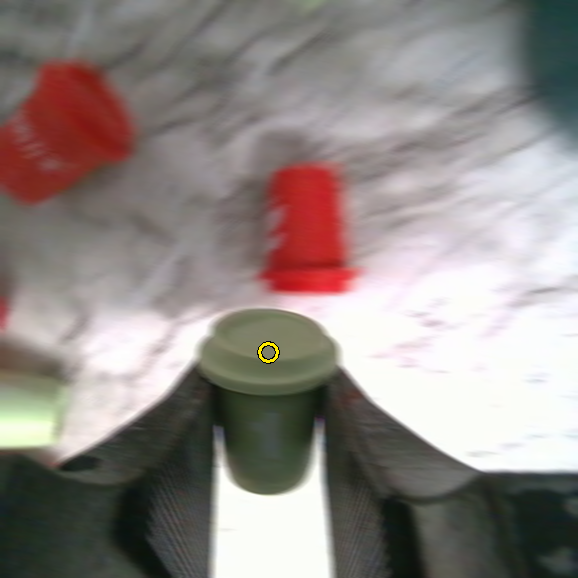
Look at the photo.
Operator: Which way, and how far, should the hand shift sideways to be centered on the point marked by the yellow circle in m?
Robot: right: 0.004 m
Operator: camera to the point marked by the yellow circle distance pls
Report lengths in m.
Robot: 0.126 m
